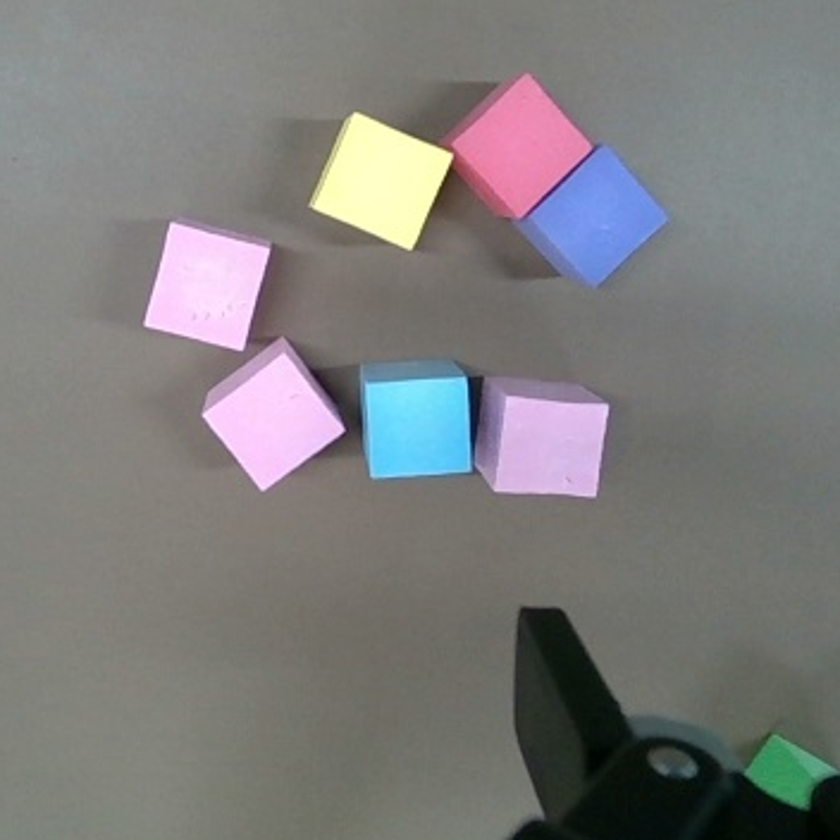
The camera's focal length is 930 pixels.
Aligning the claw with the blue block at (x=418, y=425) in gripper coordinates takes 8.0 cm to the right and 4.1 cm down.
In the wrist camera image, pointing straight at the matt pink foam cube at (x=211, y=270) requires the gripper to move up.
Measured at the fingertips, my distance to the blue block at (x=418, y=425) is 39.9 cm.
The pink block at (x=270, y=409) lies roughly 38.5 cm from the fingertips.
